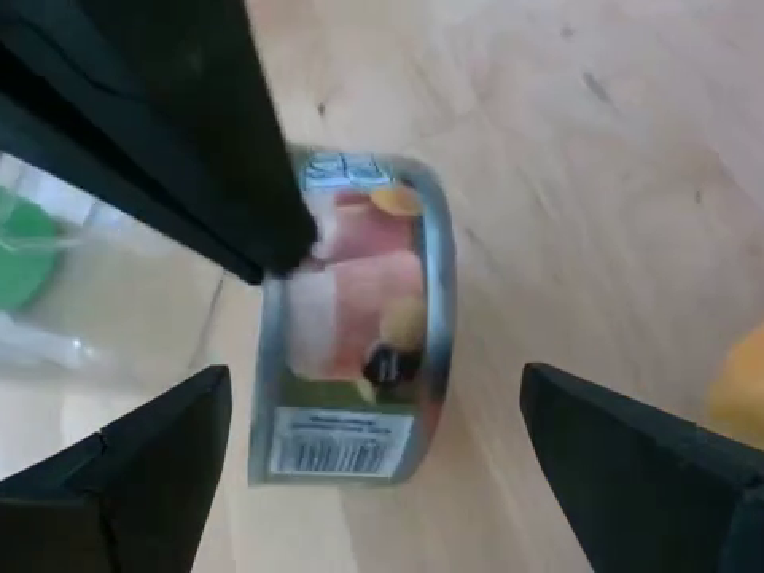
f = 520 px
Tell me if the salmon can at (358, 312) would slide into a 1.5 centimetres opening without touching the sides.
no
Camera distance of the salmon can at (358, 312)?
From where the picture was taken, the salmon can at (358, 312) is about 0.093 metres away.
